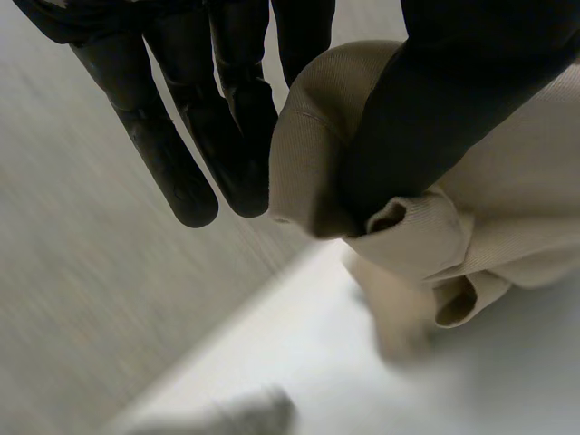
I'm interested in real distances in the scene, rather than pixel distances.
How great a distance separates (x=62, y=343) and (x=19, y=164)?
27.5 centimetres

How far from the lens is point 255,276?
2.159 ft

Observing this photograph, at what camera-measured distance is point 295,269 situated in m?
0.685

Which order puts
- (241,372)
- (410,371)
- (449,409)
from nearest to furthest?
(449,409)
(410,371)
(241,372)

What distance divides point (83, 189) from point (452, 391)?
558 mm

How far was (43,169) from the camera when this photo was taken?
0.531 meters

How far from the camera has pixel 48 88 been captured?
53.6 centimetres

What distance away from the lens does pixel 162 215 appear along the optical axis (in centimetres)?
59.7

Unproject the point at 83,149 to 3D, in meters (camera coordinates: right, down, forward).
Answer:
(-0.324, -0.111, 0.553)

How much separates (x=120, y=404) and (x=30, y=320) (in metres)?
0.191

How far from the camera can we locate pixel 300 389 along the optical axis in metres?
0.365

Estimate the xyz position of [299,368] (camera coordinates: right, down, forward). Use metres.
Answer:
(0.010, 0.165, 0.397)

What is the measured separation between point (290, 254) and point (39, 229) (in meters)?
0.411

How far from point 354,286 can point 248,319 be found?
8.85 inches

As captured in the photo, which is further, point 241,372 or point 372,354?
point 241,372

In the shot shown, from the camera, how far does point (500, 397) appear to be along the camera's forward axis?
9.20 inches

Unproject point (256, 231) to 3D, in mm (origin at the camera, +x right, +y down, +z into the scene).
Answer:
(-63, 20, 662)

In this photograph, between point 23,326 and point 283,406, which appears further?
point 23,326

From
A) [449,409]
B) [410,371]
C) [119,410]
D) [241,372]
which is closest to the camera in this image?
[449,409]

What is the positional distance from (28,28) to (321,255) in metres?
0.589

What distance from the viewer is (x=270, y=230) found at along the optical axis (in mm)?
672

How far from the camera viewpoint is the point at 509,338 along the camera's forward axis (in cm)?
26.5

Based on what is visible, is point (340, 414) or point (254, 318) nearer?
point (340, 414)
